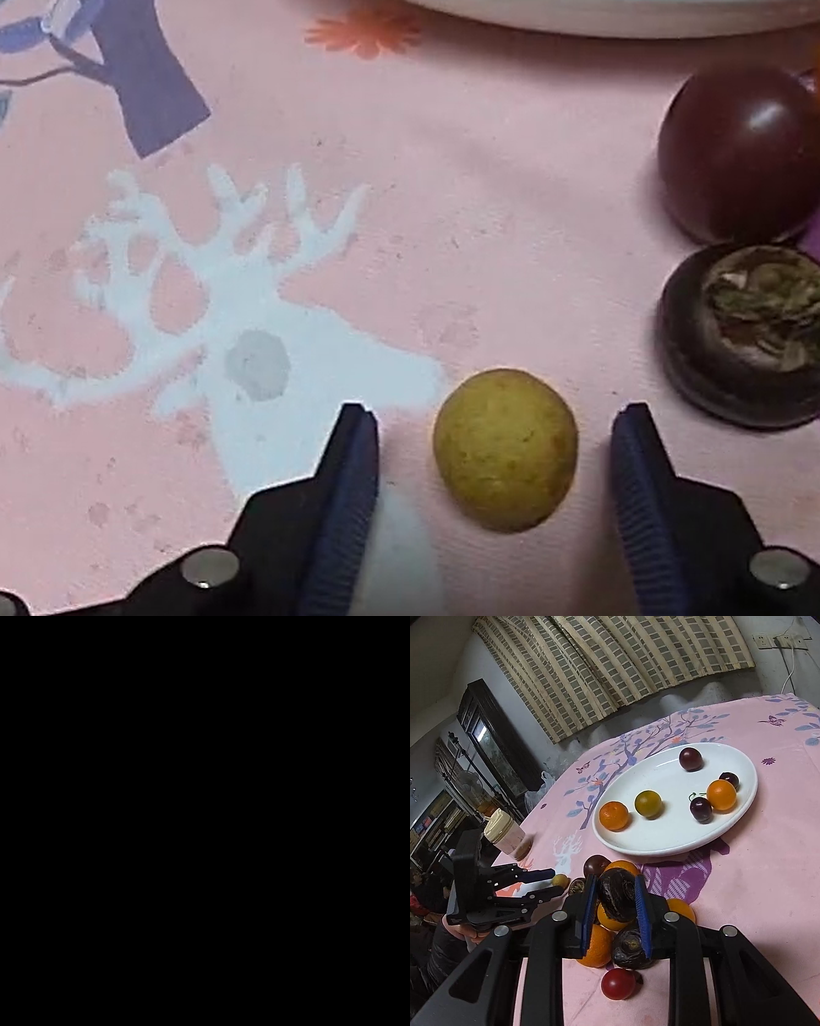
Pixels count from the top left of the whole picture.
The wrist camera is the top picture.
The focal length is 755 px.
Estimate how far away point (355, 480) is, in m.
0.110
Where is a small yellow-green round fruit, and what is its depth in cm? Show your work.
Location: (506, 465)
Opposite edges: (450, 393), (561, 504)
Span in the image = √((561 − 450)² + (504 − 393)²) = 157 px
Real span ≈ 2.6 cm
Depth = focal length × real span ÷ span in the image = 755 × 2.6 ÷ 157 = 12.5 cm
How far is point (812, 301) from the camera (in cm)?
12.3
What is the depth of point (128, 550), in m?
0.123
